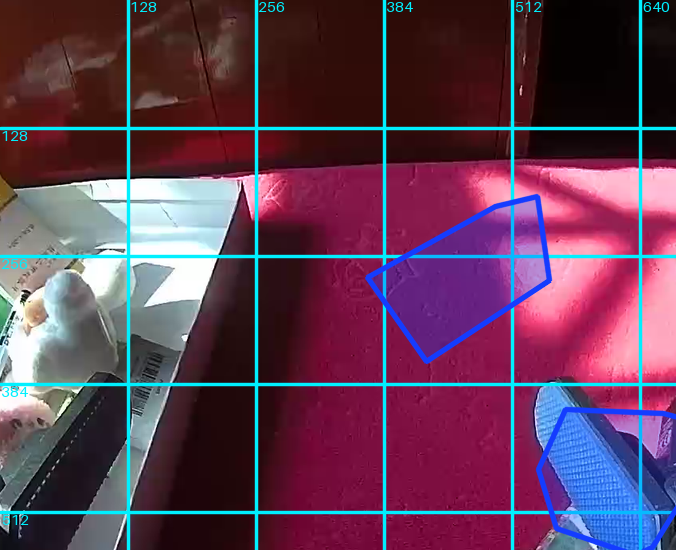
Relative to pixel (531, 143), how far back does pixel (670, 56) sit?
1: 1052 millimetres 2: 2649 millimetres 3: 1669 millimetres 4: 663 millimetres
4
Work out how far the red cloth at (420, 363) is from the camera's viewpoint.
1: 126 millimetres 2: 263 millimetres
2
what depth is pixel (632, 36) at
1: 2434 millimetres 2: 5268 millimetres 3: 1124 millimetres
3
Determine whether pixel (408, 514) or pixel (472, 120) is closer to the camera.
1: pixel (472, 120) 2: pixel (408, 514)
2
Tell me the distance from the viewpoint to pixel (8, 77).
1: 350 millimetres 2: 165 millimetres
1
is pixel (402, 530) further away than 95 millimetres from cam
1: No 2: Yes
2
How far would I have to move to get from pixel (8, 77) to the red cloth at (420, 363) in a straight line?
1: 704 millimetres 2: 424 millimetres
2
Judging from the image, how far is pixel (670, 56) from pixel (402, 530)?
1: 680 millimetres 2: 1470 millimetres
2
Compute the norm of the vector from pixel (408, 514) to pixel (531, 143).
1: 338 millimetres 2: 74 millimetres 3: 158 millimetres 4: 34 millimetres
1
